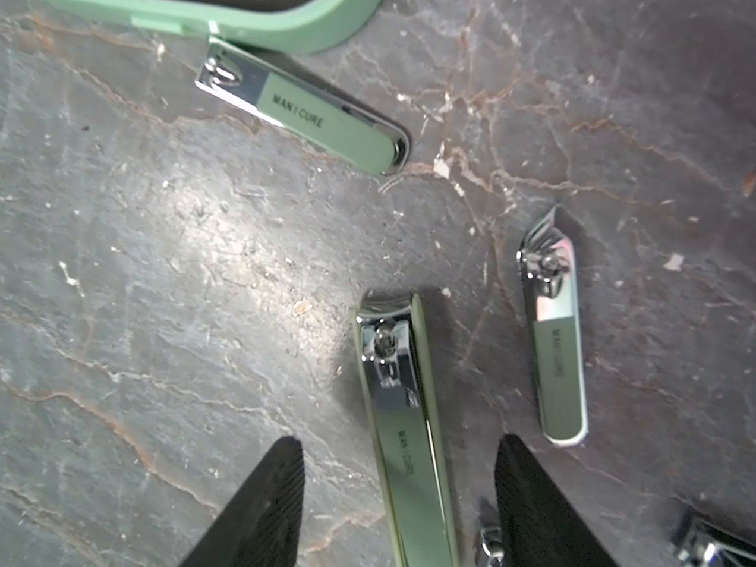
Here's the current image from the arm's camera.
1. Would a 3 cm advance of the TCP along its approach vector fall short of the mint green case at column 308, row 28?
Yes
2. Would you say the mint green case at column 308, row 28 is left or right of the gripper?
Left
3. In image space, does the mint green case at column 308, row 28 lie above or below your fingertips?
Above
